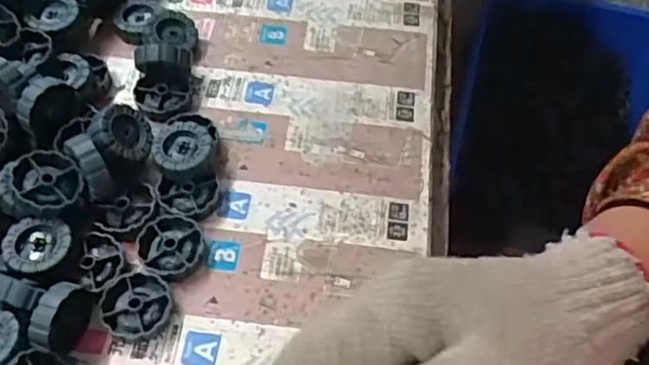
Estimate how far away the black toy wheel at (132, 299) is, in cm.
36.1
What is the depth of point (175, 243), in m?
0.377
